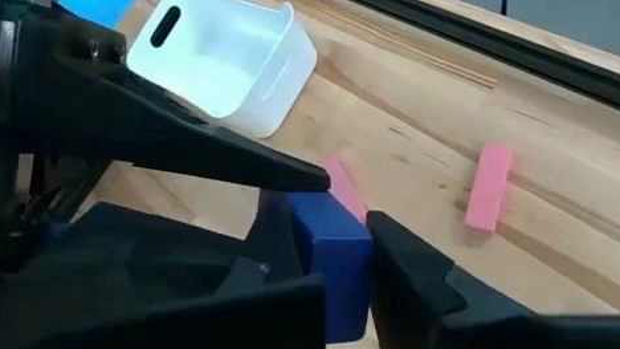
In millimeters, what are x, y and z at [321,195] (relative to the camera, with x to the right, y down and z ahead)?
(3, 6, 122)

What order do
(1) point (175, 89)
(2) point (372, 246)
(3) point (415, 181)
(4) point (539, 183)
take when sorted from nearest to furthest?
(2) point (372, 246)
(4) point (539, 183)
(3) point (415, 181)
(1) point (175, 89)

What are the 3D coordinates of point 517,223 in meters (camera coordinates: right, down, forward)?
(0.173, 0.041, 0.354)

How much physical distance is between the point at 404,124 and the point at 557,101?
0.135 m

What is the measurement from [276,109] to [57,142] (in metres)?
0.368

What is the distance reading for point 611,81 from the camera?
342 millimetres

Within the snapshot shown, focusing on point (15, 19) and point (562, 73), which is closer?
point (15, 19)

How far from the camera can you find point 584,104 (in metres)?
0.355

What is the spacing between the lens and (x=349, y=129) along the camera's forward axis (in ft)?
1.465

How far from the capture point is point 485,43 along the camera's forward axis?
40.2 cm

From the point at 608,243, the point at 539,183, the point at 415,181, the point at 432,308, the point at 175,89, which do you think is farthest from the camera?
the point at 175,89

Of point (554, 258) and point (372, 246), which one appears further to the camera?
point (554, 258)

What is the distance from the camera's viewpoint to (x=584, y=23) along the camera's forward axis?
1.193 m

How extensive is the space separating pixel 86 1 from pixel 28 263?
2.587 meters

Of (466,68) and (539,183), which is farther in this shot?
(466,68)

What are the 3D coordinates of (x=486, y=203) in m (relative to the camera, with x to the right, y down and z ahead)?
(0.148, 0.024, 0.356)

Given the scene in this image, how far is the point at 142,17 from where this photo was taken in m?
0.650

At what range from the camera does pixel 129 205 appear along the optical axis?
548 millimetres

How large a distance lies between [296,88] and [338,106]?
2.14 inches

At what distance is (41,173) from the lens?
0.118 m

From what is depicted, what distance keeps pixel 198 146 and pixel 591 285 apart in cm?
33.2

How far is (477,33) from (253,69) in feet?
0.847

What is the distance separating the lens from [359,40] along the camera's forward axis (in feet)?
1.549
